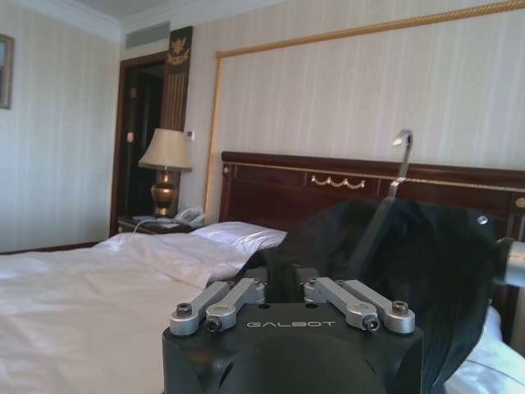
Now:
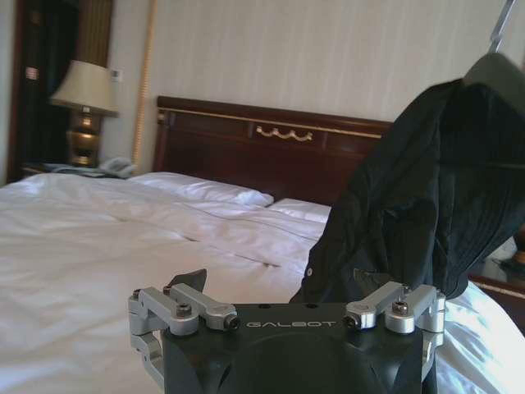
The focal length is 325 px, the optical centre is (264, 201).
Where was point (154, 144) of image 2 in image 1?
[221, 194]
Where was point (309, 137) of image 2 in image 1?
[362, 185]
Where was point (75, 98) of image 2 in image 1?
[156, 161]
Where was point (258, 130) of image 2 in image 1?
[312, 179]
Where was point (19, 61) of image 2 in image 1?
[120, 130]
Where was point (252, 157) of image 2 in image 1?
[307, 205]
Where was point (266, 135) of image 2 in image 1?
[320, 184]
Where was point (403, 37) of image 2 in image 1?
[456, 77]
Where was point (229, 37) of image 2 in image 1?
[283, 94]
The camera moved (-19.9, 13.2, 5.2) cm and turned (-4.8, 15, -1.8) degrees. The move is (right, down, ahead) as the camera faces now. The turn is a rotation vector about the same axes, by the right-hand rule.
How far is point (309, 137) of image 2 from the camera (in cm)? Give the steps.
Match in image 1: (362, 185)
Lens distortion: small
Without the rotation = (362, 185) rotated by (4.8, -15, 1.8) degrees = (275, 160)
Shift in x = 275 - 309 = -34 px
Pixels from centre = 275 - 264 = 11 px
Depth = (focal length * move right - pixels from centre * move ahead) / shift = (325 * (-19.9) - 11 * 5.2) / (-34) = (-6467.5 - 57.2) / (-34) = -6524.7 / (-34) = 191.9 cm
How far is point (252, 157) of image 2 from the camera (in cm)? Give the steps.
Match in image 1: (307, 205)
Lens distortion: small
Without the rotation = (307, 205) rotated by (4.8, -15, 1.8) degrees = (222, 178)
Shift in x = 222 - 252 = -30 px
Pixels from centre = 222 - 264 = -42 px
Depth = (focal length * move right - pixels from centre * move ahead) / shift = (325 * (-19.9) - (-42) * 5.2) / (-30) = (-6467.5 - (-218.4)) / (-30) = -6249.1 / (-30) = 208.3 cm
